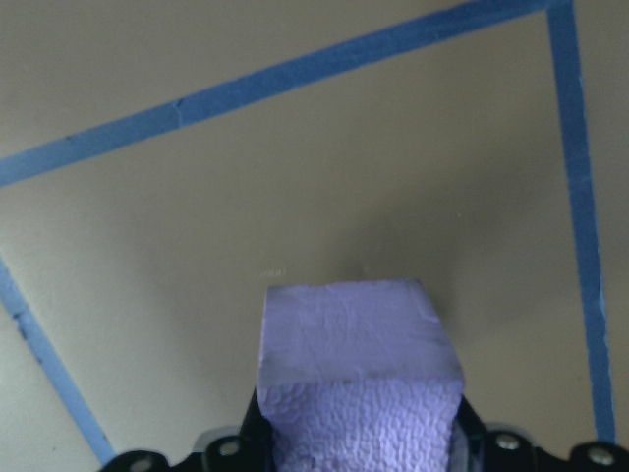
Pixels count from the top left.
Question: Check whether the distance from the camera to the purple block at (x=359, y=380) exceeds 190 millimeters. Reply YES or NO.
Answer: NO

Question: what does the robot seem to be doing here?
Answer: Looks like it's gripping or about to grip a purple block, maybe to pick or place it.

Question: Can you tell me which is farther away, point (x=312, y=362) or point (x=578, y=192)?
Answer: point (x=578, y=192)

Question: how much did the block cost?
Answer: Can't tell the block's price from a photo.

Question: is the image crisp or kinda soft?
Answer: Kinda soft and slightly blurry.

